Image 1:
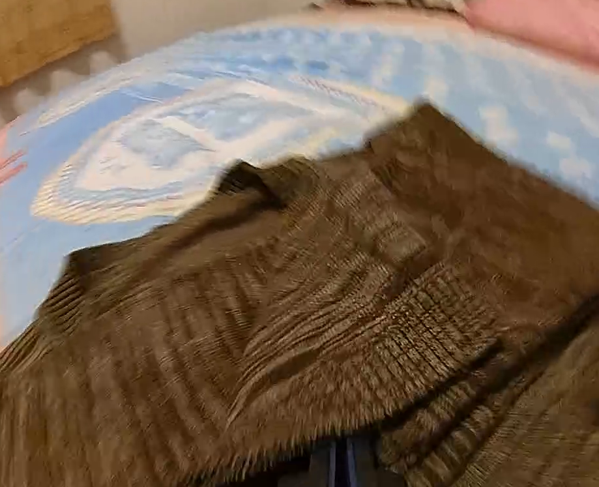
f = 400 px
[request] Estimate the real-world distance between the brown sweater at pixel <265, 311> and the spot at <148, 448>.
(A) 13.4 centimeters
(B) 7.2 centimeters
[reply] (B)
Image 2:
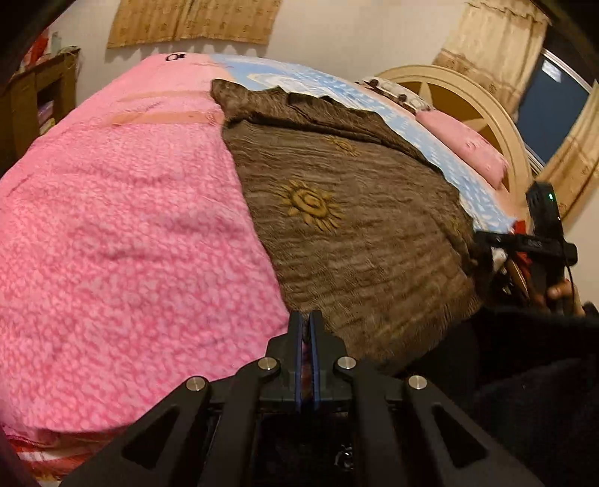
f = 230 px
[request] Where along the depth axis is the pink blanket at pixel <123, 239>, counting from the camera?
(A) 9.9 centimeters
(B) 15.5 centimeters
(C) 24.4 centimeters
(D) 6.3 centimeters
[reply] (A)
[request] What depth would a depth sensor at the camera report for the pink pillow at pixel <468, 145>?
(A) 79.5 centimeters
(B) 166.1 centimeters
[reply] (A)
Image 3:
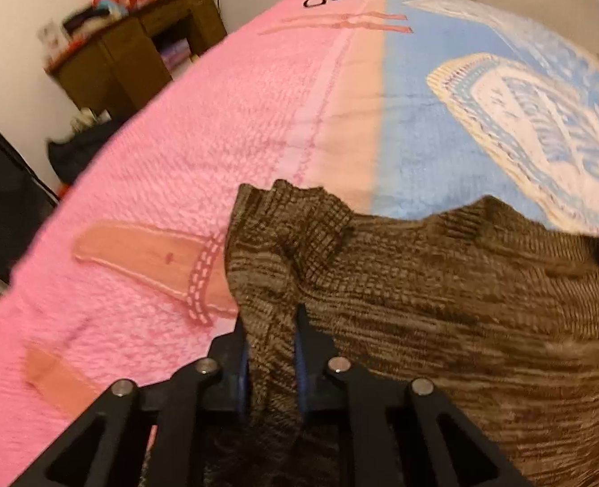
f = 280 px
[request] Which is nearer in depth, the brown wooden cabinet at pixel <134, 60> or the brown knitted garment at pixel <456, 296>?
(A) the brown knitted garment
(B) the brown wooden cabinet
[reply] (A)
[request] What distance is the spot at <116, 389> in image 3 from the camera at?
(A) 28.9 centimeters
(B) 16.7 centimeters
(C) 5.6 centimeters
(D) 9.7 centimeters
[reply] (C)
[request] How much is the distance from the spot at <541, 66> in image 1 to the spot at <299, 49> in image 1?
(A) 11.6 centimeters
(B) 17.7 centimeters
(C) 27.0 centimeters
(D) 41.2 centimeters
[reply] (D)
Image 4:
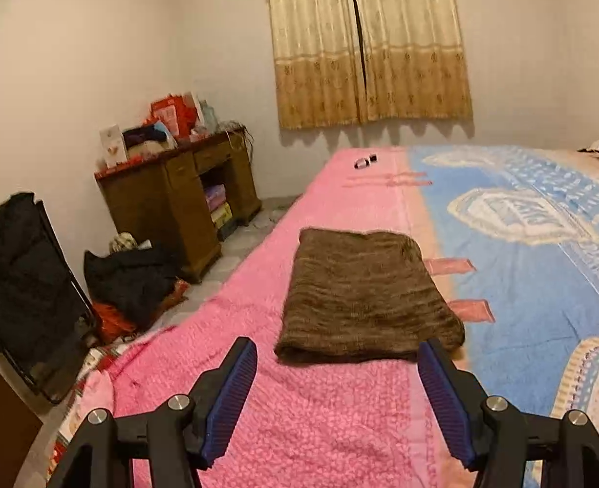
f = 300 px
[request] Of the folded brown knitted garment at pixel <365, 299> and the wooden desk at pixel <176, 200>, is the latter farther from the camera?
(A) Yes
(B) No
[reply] (A)
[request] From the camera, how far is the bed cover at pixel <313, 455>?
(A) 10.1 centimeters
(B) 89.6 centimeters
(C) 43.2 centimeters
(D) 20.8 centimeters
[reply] (D)
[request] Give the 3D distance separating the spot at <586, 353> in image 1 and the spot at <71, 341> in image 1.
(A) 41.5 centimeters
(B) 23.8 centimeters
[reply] (B)
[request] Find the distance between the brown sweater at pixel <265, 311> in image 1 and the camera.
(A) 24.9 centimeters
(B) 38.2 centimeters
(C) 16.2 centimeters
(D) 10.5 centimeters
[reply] (C)
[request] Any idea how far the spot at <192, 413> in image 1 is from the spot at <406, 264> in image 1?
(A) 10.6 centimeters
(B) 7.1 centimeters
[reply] (A)
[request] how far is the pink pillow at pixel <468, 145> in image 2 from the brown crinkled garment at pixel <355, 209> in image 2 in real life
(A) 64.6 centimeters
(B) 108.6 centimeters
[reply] (B)
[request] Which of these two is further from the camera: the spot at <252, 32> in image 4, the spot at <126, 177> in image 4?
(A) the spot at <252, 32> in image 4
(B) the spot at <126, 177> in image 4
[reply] (A)
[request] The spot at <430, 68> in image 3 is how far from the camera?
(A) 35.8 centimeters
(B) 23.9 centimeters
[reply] (B)
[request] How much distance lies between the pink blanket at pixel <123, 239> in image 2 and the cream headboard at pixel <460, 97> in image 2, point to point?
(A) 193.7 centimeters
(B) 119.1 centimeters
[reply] (A)
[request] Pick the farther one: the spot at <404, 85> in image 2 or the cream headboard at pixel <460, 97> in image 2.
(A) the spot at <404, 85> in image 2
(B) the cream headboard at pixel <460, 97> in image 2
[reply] (A)
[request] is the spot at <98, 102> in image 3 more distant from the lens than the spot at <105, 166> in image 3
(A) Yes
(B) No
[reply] (A)
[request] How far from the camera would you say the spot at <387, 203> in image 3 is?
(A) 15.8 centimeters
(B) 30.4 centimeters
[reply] (A)
